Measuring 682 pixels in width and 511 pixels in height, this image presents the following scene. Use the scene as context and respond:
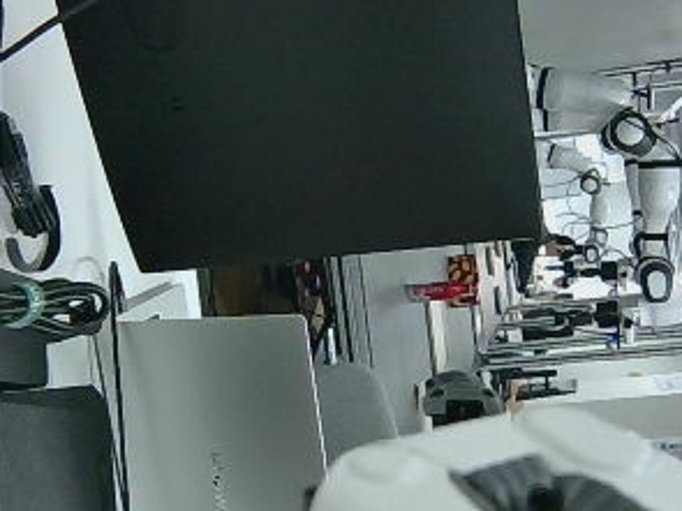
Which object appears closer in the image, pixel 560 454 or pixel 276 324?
pixel 560 454

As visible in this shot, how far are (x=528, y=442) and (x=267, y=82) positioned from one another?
69.9cm

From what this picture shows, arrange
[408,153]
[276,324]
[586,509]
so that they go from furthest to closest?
[276,324] → [408,153] → [586,509]

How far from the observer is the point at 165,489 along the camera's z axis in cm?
95.8

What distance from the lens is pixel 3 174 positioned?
0.846 metres

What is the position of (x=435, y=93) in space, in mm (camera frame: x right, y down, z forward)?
(66, -113, 754)

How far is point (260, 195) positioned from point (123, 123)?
0.123 meters

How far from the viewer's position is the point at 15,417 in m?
0.759

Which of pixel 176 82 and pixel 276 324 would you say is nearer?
pixel 176 82

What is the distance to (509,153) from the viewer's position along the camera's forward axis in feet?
2.485

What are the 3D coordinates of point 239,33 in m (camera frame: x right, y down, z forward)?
(-0.073, -0.159, 0.780)

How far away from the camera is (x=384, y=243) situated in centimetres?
81.9

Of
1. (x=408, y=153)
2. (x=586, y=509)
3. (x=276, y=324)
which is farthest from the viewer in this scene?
(x=276, y=324)

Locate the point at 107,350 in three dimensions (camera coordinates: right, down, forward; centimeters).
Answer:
(-20.8, 8.5, 96.0)

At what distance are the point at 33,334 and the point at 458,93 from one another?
1.222ft

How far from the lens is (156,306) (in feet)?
3.677

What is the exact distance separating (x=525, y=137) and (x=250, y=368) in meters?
0.343

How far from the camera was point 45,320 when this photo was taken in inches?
31.14

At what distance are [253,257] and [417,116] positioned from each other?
18.8 centimetres

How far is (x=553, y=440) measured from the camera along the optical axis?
10.9 cm

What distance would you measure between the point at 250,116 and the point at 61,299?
197 mm

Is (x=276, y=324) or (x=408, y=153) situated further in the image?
(x=276, y=324)

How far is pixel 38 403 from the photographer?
2.597 feet
